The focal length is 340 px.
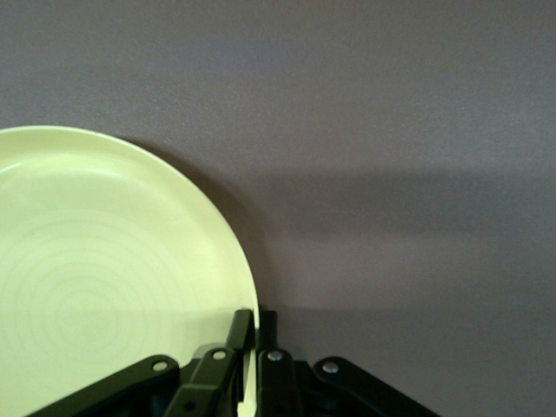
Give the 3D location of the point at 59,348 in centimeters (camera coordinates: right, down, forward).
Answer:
(-10.9, 6.9, 16.4)

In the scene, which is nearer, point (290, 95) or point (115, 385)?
point (115, 385)

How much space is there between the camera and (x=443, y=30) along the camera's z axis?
14.6cm

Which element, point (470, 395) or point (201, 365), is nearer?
point (201, 365)

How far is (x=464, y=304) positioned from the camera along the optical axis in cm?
16.1

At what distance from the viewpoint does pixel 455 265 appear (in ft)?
0.52

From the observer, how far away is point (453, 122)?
0.15 m

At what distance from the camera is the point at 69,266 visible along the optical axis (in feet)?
0.52

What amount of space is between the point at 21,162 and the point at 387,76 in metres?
0.17

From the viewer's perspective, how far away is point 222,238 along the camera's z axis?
0.504 feet

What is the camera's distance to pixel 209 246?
15.6 cm

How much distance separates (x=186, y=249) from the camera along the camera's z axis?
6.19 inches

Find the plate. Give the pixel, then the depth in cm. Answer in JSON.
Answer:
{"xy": [104, 278], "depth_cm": 16.0}

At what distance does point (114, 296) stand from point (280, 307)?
0.08m

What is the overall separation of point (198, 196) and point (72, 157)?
0.06 m

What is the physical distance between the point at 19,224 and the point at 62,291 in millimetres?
37

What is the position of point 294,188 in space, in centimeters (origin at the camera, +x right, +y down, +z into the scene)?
(0.6, -1.0, 15.5)

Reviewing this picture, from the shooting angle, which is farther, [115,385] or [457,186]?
[457,186]
